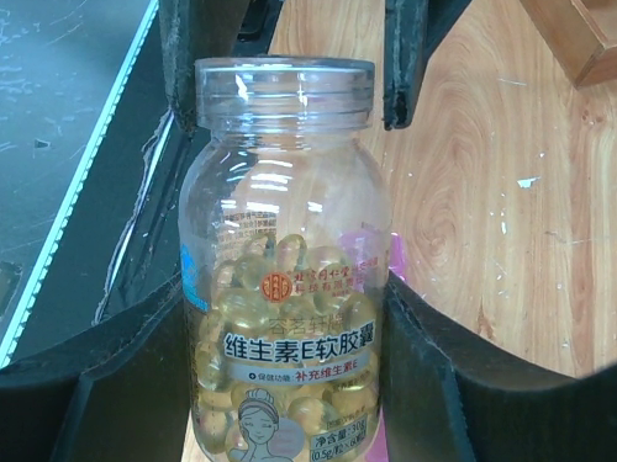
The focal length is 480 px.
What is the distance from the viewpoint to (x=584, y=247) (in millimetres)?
338

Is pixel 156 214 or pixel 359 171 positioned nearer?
pixel 359 171

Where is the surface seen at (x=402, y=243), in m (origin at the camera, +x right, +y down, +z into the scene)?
(0.069, 0.009, 0.350)

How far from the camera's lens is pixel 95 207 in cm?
37.8

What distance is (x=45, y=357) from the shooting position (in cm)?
8.2

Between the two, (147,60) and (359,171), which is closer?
(359,171)

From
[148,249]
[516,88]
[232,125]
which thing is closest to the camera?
[232,125]

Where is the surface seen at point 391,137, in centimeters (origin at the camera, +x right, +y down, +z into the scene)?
(6.7, -7.5, 38.3)

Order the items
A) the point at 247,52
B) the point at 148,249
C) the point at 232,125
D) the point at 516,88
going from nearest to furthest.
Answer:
the point at 232,125
the point at 148,249
the point at 516,88
the point at 247,52

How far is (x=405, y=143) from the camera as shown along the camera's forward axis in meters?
0.380

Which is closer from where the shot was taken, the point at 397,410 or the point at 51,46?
the point at 397,410

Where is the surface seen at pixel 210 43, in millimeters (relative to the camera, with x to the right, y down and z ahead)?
(-24, -45, 115)

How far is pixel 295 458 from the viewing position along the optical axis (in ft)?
0.353

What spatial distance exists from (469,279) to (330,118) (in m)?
0.272

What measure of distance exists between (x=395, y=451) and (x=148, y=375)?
58mm

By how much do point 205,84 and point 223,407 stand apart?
0.070 meters

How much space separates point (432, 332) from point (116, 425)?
59mm

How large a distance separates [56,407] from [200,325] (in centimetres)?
4.6

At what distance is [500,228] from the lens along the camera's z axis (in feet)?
1.143

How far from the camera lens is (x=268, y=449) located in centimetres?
10.7

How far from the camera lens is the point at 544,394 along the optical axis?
0.043 m

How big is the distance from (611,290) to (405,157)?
171 mm

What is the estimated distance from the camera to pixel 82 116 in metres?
0.412
